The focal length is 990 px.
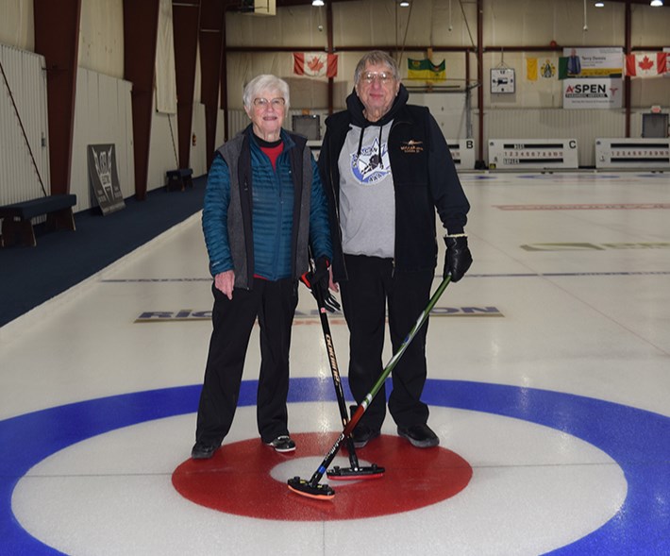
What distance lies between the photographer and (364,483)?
11.3ft

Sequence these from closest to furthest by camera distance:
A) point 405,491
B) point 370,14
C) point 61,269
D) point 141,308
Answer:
point 405,491 < point 141,308 < point 61,269 < point 370,14

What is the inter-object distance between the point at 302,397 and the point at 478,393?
0.85 metres

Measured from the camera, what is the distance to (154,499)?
131 inches

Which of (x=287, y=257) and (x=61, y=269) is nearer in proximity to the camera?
(x=287, y=257)

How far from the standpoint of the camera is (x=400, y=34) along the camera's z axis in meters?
31.8

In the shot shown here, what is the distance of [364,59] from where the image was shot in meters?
3.83

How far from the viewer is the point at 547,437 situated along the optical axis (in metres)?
4.01

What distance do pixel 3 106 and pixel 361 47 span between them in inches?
859

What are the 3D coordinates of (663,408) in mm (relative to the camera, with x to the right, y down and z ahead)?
(1488, 589, 4465)

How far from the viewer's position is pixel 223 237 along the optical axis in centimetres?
366

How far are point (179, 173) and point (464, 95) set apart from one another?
43.1 feet

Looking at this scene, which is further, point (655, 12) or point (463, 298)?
point (655, 12)

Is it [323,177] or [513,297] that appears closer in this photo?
[323,177]

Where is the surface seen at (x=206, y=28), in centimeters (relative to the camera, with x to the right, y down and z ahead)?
(-360, -695, 2755)

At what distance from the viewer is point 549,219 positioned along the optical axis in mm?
14617

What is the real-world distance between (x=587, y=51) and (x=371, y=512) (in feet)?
102

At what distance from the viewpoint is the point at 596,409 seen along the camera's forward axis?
4.45 metres

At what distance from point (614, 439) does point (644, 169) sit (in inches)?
1151

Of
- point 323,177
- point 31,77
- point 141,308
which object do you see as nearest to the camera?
point 323,177

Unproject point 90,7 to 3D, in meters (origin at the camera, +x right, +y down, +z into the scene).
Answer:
(-3.96, -4.38, 15.97)

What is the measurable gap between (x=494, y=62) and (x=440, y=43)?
1.89 meters

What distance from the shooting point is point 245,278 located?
12.2 ft
